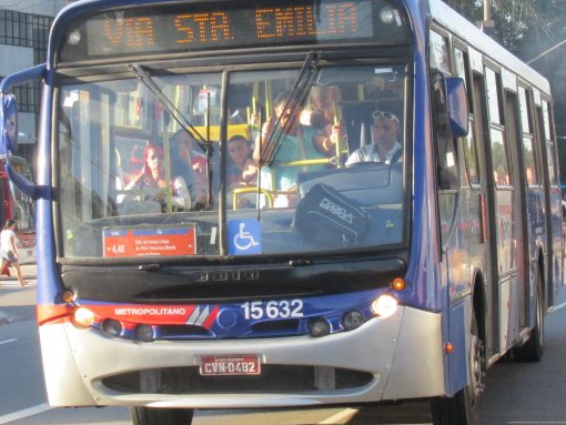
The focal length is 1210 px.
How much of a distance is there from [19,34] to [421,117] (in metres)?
52.9

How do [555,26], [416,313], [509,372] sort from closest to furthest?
[416,313]
[509,372]
[555,26]

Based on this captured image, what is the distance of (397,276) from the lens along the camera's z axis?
6.78 metres

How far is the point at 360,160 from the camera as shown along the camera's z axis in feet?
23.1

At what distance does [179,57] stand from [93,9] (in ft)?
2.22

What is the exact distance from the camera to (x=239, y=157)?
7.06m

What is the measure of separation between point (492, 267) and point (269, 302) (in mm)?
3005

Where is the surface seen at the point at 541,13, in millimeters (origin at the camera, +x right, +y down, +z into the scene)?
(12254, -9436, 57817)

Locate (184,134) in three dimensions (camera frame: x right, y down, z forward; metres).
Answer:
(-0.58, -0.46, 7.16)

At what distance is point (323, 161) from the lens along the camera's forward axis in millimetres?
7042

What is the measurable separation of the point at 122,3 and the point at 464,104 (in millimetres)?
2180

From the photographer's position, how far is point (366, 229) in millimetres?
6897

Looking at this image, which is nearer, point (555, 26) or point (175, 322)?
point (175, 322)

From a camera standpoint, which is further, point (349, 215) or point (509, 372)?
point (509, 372)

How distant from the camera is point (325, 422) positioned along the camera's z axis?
905 centimetres

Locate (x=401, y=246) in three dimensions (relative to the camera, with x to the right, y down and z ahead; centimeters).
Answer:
(67, 19, 685)

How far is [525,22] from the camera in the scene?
57.1 meters

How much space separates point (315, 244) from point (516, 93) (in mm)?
5188

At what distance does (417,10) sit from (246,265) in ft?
5.96

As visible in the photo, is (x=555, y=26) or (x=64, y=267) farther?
(x=555, y=26)

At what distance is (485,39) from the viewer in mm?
10009

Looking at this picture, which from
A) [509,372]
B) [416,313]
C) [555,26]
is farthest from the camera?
[555,26]

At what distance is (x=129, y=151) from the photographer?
733 centimetres
